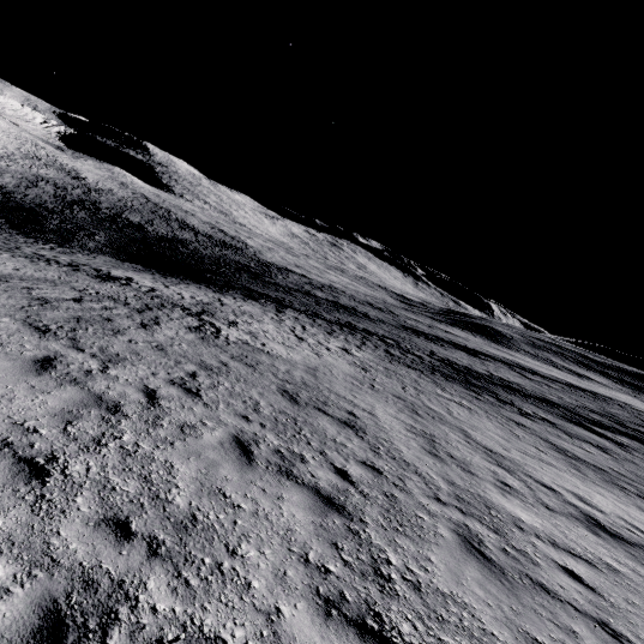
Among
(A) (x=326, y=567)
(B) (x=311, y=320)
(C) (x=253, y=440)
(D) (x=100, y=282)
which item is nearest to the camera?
(A) (x=326, y=567)

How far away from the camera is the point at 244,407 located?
8.77 meters

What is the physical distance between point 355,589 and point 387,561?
0.87 metres

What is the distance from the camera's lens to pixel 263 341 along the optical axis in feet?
59.0

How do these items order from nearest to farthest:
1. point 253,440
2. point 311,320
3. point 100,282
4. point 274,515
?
1. point 274,515
2. point 253,440
3. point 100,282
4. point 311,320

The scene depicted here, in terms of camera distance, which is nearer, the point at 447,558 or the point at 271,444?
the point at 447,558

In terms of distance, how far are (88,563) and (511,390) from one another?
28.5m

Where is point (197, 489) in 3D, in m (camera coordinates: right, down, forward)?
(-1.66, 2.21, 5.17)

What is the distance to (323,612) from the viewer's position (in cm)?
404

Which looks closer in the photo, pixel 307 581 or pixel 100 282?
pixel 307 581

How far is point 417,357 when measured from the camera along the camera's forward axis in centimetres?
3022

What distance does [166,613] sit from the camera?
337 cm

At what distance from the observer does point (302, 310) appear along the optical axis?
40042 millimetres

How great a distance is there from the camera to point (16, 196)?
63408mm

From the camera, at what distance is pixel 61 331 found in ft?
30.9

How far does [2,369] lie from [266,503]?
16.5 ft

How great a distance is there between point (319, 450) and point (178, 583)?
4.45 meters

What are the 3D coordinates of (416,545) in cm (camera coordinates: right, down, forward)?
(137, 326, 590)

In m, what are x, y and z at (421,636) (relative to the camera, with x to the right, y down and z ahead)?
(1.02, 3.25, 4.24)

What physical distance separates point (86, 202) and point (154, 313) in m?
77.6

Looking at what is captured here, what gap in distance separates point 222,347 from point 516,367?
35716 mm

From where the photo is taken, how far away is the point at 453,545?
630 centimetres

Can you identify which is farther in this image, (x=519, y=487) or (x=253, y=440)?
(x=519, y=487)
